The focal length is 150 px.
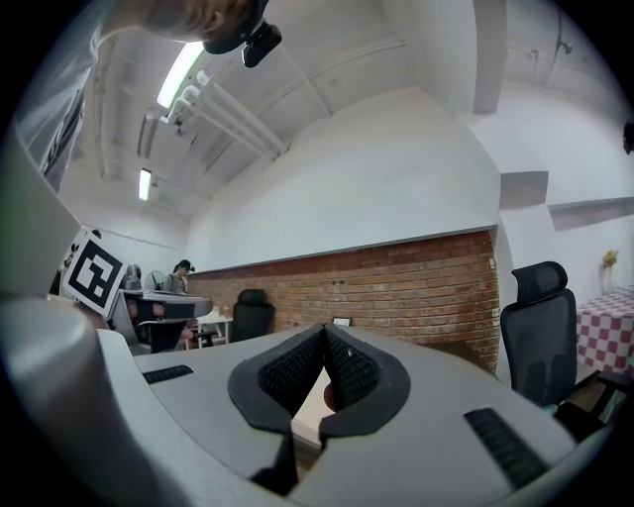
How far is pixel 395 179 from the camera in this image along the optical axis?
0.89 metres

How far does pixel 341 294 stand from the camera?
1086 mm

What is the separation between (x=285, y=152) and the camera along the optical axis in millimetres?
1617

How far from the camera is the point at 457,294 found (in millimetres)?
701

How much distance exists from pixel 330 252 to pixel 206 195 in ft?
11.34

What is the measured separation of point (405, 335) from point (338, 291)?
553 millimetres

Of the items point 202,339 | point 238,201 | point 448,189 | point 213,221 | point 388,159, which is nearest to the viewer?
point 448,189

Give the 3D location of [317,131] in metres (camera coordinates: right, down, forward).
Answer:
(-0.074, -1.371, 1.415)

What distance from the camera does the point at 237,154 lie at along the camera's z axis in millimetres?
1913

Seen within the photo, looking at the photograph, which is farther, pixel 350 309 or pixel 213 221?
pixel 213 221

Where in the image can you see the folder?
(310,408)

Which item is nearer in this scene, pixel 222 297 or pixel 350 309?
pixel 350 309

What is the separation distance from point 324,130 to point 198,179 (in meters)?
2.67

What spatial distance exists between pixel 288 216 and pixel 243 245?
75.8cm

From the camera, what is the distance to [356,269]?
41.92 inches

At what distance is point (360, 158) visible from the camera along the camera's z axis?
105.9 cm

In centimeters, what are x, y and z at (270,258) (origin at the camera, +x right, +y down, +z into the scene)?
(-49.7, 6.1, 135.4)

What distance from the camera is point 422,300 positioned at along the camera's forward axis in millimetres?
804
